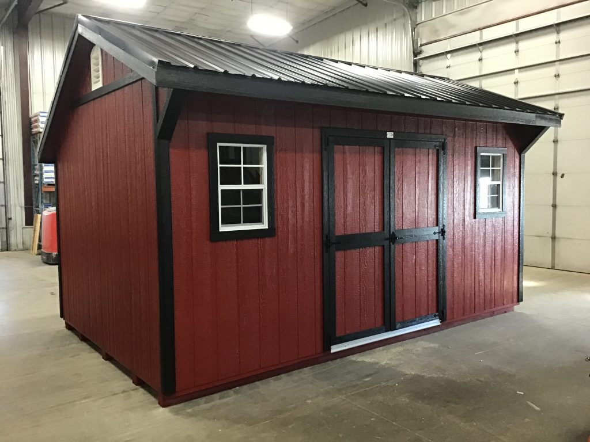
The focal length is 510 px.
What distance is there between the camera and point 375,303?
5.54 metres

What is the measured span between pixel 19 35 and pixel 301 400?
44.0ft

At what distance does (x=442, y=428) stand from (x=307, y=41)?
13.9 meters

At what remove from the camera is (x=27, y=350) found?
5.60 metres

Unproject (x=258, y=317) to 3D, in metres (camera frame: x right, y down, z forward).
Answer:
(-0.33, 0.88, 4.63)

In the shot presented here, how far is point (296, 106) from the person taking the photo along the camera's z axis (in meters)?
4.77

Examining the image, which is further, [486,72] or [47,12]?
[47,12]

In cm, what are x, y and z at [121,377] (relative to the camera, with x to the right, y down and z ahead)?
(-162, 146, 477)

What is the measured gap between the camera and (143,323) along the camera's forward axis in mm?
4410

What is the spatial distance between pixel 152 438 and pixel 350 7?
12.9 m

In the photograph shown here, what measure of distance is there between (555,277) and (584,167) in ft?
7.09

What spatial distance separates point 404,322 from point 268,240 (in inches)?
82.8

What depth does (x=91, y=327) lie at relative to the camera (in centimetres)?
563

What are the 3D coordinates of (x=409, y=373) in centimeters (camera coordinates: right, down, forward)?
(107, 143, 476)

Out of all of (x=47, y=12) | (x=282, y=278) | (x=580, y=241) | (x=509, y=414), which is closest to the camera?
(x=509, y=414)

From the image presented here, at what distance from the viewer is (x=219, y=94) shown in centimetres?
414

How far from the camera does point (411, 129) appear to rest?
5.74 meters

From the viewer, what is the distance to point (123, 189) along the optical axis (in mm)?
4629

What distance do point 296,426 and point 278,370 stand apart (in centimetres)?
104

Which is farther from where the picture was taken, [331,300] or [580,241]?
[580,241]

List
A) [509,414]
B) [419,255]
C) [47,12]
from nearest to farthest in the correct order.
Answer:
[509,414]
[419,255]
[47,12]

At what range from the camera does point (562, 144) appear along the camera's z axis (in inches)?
392
